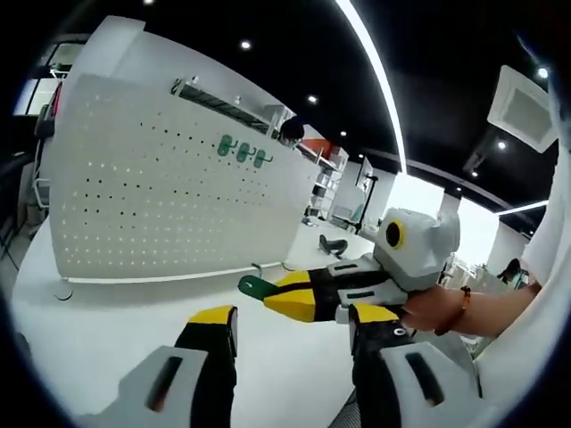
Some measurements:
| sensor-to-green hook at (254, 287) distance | 0.16 m |
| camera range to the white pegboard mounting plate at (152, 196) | 0.27 m |
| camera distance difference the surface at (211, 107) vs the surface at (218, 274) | 1.81 m |
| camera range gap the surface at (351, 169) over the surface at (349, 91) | 2.79 m |
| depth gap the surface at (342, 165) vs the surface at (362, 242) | 3.32 m |
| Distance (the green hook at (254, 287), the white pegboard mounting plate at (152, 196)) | 0.26 m |
